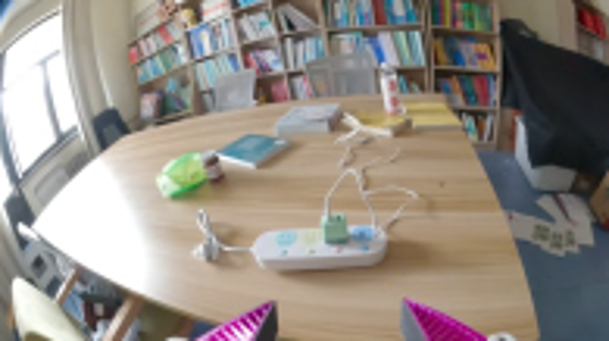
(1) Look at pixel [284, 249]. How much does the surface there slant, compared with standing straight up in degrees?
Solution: 89°
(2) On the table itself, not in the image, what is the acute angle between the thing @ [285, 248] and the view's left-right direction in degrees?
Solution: 6°
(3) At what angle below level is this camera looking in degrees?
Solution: 28°
